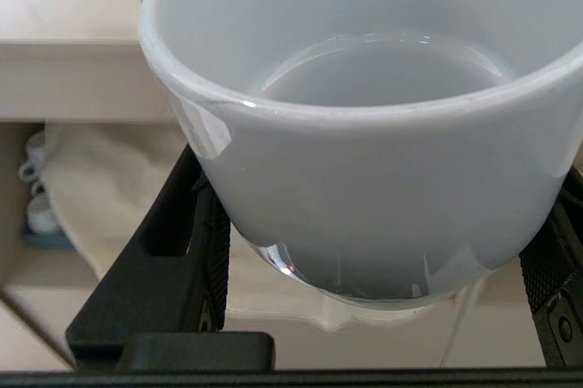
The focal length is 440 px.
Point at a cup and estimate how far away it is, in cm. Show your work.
Location: (35, 146)
Edge pixels: (27, 181), (40, 131)
Apparent size = sqrt((40 - 27)^2 + (181 - 131)^2) = 52 px
True size: about 10.0 cm
Depth = focal length * true size / apparent size = 440 * 10.0 / 52 = 84.6 cm
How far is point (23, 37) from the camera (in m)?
0.43
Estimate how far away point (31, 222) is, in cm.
81.2
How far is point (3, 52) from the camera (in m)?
0.43
